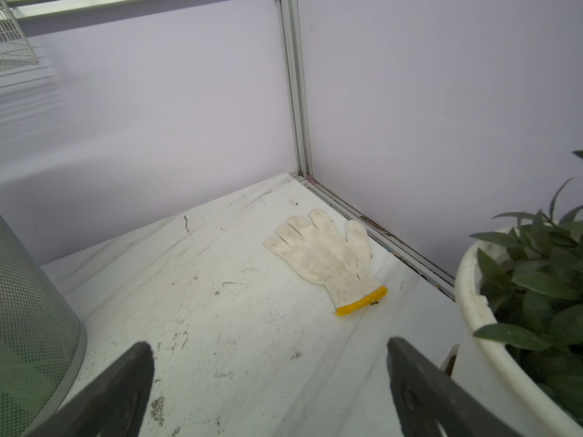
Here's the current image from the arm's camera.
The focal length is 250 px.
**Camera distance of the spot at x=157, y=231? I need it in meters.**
0.506 meters

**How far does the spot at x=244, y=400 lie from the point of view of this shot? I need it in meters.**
0.252 meters

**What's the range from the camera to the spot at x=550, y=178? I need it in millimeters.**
259 millimeters

